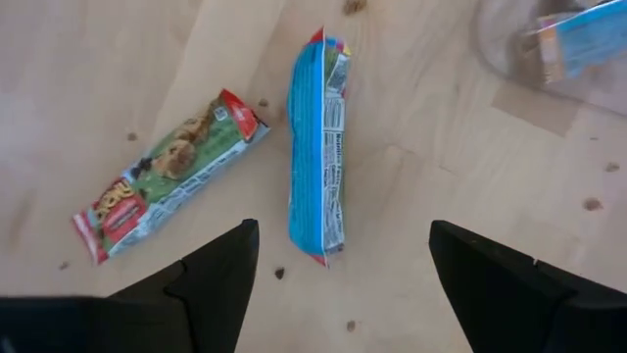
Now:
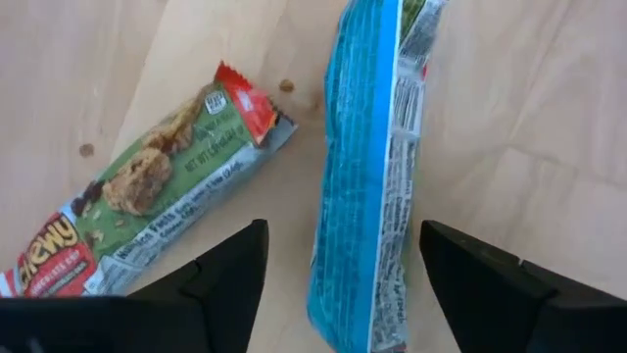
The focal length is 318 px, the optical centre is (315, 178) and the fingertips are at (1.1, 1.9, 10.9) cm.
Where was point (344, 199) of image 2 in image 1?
[302, 168]
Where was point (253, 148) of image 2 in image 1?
[244, 142]
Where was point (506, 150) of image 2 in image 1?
[388, 147]
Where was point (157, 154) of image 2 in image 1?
[186, 143]
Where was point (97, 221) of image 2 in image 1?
[148, 182]
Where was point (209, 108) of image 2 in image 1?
[217, 117]
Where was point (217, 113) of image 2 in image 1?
[222, 120]
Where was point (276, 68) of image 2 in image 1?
[257, 91]
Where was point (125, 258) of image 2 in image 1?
[164, 204]
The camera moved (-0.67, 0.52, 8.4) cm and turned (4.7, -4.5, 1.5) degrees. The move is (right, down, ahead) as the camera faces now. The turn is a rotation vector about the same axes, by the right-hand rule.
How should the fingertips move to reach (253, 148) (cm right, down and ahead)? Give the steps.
Match in image 1: (244, 142)
Lens distortion: small
Without the rotation = (244, 142) rotated by (-4.7, 4.5, -1.5) degrees = (270, 170)
Disparity in y = 170 - 148 = 22 px
Pixels from centre = 170 - 178 = -8 px
Depth = (focal length * move down - pixels from centre * move ahead) / disparity = (318 * 0.52 - (-8) * 8.4) / 22 = (165.36 - (-67.2)) / 22 = 232.56 / 22 = 10.6 cm
Right of the camera = (x - centre x) * depth / focal length = (253 - 315) * 10.6 / 318 = -2.1 cm
Down from the camera = (y - centre y) * depth / focal length = (148 - 178) * 10.6 / 318 = -1.0 cm
Offset = (right, down, depth) - fingertips = (-2.1, -1.0, 10.6) - (1.1, 1.9, 10.9) = (-3.2, -2.9, -0.3) cm
Between the fingers? no
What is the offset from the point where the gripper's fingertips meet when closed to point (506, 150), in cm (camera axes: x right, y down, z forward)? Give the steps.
Match in image 1: (388, 147)
Lens distortion: small
Without the rotation = (388, 147) rotated by (-4.7, 4.5, -1.5) degrees = (414, 171)
Disparity in x = 414 - 506 = -92 px
Pixels from centre = 414 - 315 = 99 px
Depth = (focal length * move right - pixels from centre * move ahead) / disparity = (318 * (-0.67) - 99 * 8.4) / (-92) = (-213.06 - 831.6) / (-92) = -1044.66 / (-92) = 11.4 cm
Right of the camera = (x - centre x) * depth / focal length = (506 - 315) * 11.4 / 318 = 6.8 cm
Down from the camera = (y - centre y) * depth / focal length = (150 - 178) * 11.4 / 318 = -1.0 cm
Offset = (right, down, depth) - fingertips = (6.8, -1.0, 11.4) - (1.1, 1.9, 10.9) = (5.7, -2.9, 0.5) cm
Between the fingers? no
